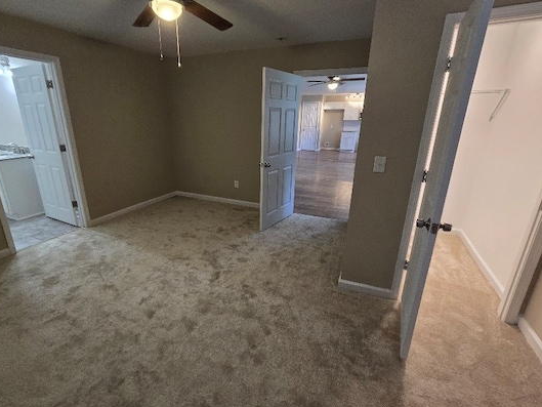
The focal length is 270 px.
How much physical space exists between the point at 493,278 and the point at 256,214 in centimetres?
283

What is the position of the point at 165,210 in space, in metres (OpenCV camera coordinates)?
(-1.74, 0.12, 4.31)

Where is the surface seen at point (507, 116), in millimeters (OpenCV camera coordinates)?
(2327, -855, 2942)

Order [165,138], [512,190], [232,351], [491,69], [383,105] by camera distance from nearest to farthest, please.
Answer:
[232,351], [383,105], [512,190], [491,69], [165,138]

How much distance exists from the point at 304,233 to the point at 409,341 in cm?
208

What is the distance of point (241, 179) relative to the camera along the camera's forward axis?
461 centimetres

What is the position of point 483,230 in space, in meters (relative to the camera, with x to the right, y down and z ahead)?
(2.22, 0.29, 3.07)

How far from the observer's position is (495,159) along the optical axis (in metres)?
3.05

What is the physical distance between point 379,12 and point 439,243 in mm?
2698

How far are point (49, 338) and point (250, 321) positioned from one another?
4.57ft

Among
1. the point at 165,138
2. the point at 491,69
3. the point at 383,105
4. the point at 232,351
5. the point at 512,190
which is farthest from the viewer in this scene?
the point at 165,138

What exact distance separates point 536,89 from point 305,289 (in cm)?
256

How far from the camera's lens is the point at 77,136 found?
3323 mm

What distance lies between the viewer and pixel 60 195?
3.55 meters

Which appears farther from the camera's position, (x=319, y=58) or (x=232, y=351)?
(x=319, y=58)

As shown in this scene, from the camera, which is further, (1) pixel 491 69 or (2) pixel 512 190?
(1) pixel 491 69

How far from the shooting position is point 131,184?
13.7ft

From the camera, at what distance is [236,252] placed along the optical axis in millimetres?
3026

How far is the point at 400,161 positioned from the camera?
2.11 m

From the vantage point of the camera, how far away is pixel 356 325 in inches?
80.1

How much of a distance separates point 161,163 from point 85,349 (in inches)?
141

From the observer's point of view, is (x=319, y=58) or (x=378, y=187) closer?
(x=378, y=187)

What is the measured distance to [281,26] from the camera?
3.06 m
